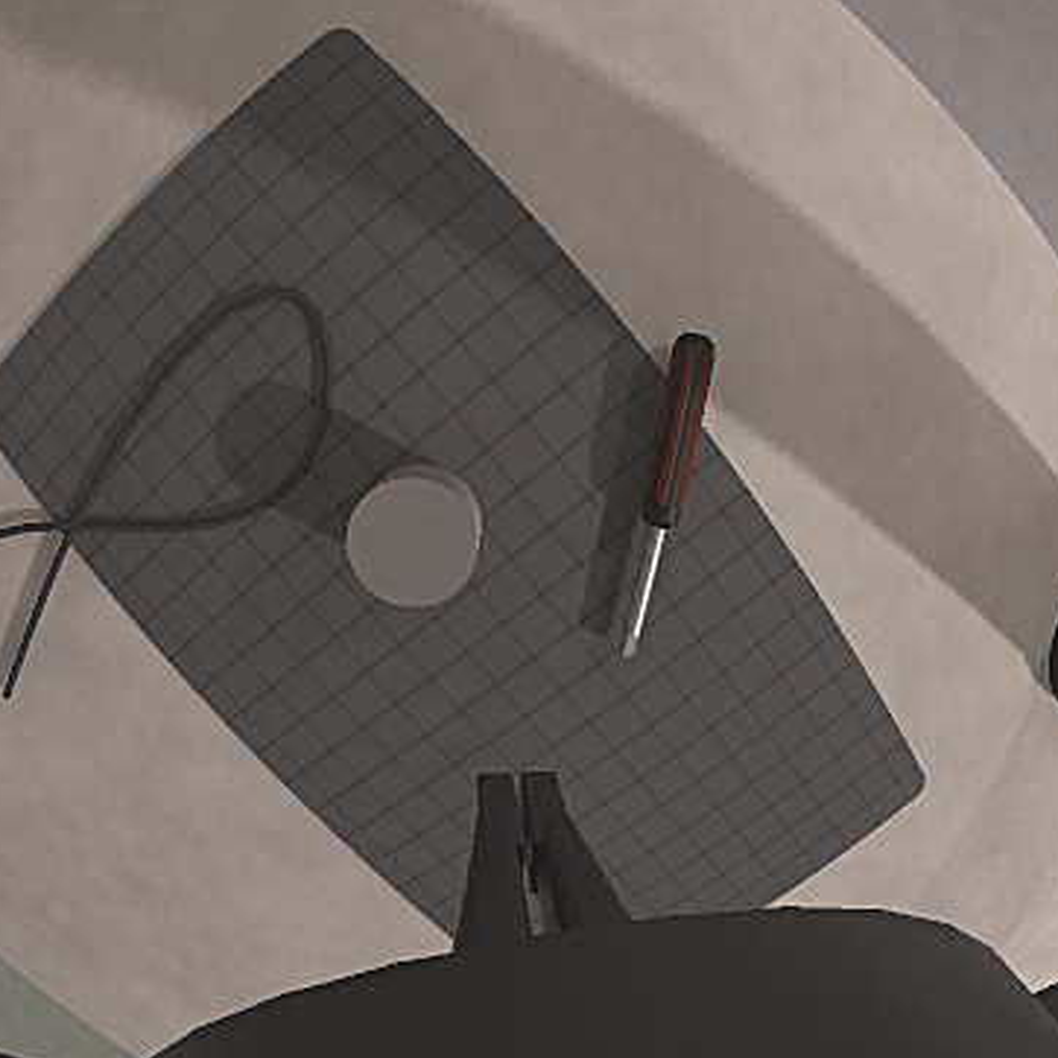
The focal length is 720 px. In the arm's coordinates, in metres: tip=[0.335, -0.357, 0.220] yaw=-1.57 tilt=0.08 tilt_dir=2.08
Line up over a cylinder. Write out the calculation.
Cylinder: pixel (416, 536)
Spot straight below the gripper: (505, 527)
Offset right in the image: about -0.033 m
Offset up in the image: about 0.005 m
Image right, in the arm's axes = (cos(yaw), sin(yaw)) = (cos(-1.57), sin(-1.57)) = (0.001, -1.000)
Image up, in the arm's axes = (-sin(yaw), cos(yaw)) = (1.000, 0.001)
Move = offset right * image right + offset up * image up = -0.033 * (0.001, -1.000) + 0.005 * (1.000, 0.001) = (0.005, 0.033) m
New position = tip + move = (0.335, -0.357) + (0.005, 0.033) = (0.340, -0.324) m
Distance to move = sqrt(0.005^2 + 0.033^2) = 0.033 m
Already lined up (within 0.02 m)? 0.033 >= 0.02, so no
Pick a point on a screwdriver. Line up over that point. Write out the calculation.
Screwdriver: pixel (670, 466)
Spot straight below the gripper: (505, 527)
Offset right in the image: about 0.064 m
Offset up in the image: about 0.029 m
Image right, in the arm's axes = (cos(yaw), sin(yaw)) = (cos(-1.57), sin(-1.57)) = (0.001, -1.000)
Image up, in the arm's axes = (-sin(yaw), cos(yaw)) = (1.000, 0.001)
Move = offset right * image right + offset up * image up = 0.064 * (0.001, -1.000) + 0.029 * (1.000, 0.001) = (0.029, -0.064) m
New position = tip + move = (0.335, -0.357) + (0.029, -0.064) = (0.364, -0.421) m
Distance to move = sqrt(0.029^2 + (-0.064)^2) = 0.070 m
Already lined up (within 0.02 m)? 0.070 >= 0.02, so no
